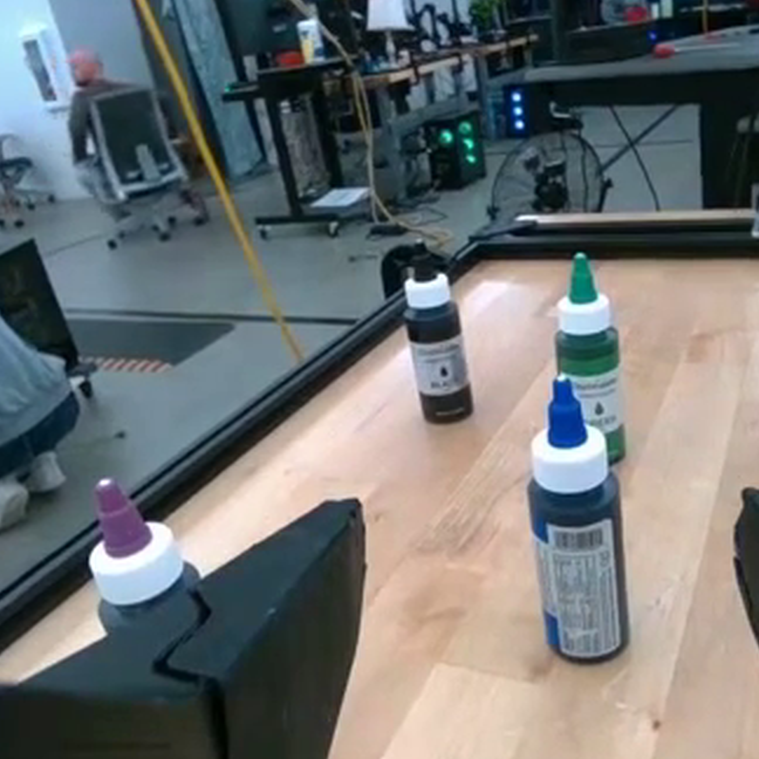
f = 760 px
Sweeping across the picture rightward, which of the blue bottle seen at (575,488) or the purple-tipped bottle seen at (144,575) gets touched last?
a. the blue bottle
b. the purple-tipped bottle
a

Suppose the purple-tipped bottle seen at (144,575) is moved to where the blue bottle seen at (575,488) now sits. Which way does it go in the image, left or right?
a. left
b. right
b

